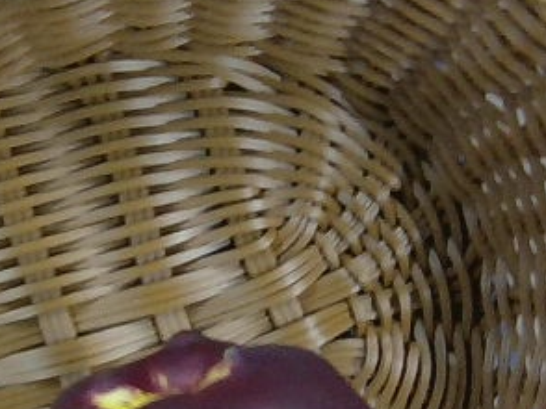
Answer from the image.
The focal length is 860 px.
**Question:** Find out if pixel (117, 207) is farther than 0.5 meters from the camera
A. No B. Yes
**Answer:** A

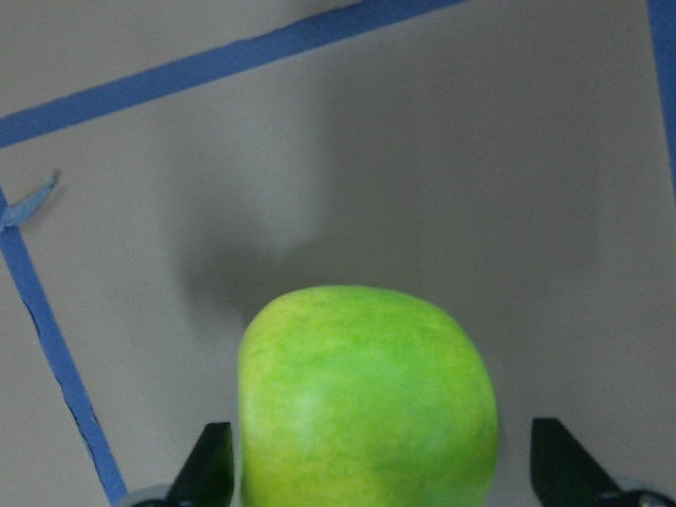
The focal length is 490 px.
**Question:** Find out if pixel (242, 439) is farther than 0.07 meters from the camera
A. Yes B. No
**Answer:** A

